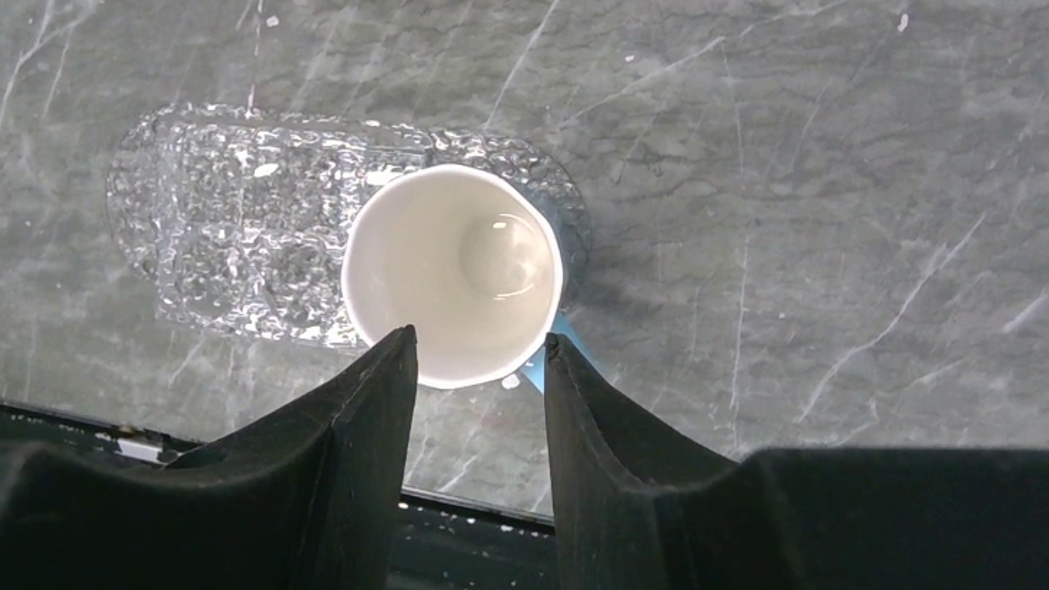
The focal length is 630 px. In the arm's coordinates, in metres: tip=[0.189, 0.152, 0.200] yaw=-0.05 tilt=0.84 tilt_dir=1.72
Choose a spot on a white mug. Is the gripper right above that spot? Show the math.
White mug: at (452, 269)
Where the gripper would land: (569, 278)
Offset right in the image ≈ -0.055 m
Offset up in the image ≈ 0.006 m
Image right, in the arm's axes = (cos(yaw), sin(yaw)) = (cos(-0.05), sin(-0.05)) = (0.999, -0.050)
Image up, in the arm's axes = (-sin(yaw), cos(yaw)) = (0.050, 0.999)
Move = offset right × image right + offset up × image up = -0.055 × (0.999, -0.050) + 0.006 × (0.050, 0.999) = (-0.055, 0.009) m
New position = tip + move = (0.189, 0.152) + (-0.055, 0.009) = (0.134, 0.161) m
Distance to move = √((-0.055)² + 0.009²) = 0.056 m
Lined up (within 0.02 m)? 0.056 ≥ 0.02, so no
